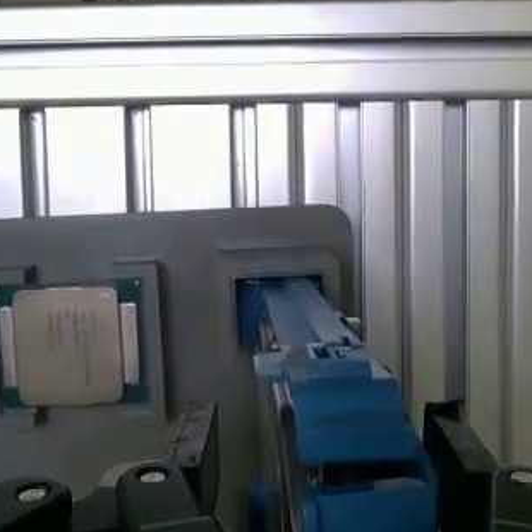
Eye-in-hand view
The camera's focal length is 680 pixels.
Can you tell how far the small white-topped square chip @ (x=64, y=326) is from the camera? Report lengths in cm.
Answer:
Approximately 24.1cm.
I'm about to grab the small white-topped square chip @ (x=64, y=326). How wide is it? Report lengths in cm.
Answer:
Approximately 3.6cm.
